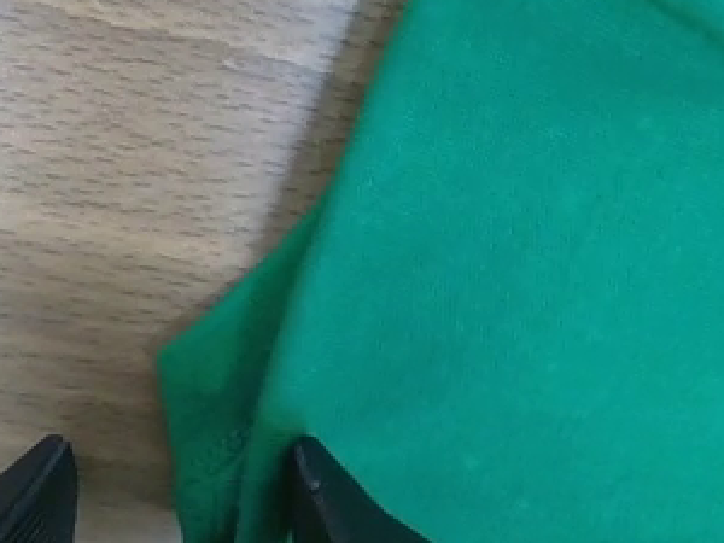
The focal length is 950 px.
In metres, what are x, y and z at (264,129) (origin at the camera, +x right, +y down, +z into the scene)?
(-0.015, -0.021, 0.142)

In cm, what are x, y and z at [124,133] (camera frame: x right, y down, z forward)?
(-3.5, -2.0, 13.6)

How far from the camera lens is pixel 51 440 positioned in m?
0.133

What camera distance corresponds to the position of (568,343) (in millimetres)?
163

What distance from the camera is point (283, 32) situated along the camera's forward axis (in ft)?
0.456

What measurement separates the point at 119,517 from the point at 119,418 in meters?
0.018

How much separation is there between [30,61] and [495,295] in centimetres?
8.0

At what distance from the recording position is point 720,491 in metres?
0.179

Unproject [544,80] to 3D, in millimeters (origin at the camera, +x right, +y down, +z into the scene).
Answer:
(27, -28, 149)

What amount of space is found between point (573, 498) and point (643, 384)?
0.023 meters

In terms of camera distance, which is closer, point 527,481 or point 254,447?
point 254,447

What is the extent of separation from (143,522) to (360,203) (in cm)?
6.4

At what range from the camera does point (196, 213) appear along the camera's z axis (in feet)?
0.467

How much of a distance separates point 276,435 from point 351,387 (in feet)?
0.047

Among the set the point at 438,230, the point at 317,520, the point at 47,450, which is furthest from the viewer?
the point at 438,230

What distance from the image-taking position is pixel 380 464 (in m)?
0.158

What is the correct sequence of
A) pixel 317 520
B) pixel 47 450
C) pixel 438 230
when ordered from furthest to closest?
pixel 438 230
pixel 47 450
pixel 317 520

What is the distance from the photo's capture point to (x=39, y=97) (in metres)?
0.132

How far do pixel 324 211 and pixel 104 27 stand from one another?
0.042 meters

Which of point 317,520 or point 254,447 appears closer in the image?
point 317,520

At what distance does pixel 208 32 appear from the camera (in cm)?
13.6

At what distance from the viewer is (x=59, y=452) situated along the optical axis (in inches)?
5.04

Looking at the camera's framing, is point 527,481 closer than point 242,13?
No
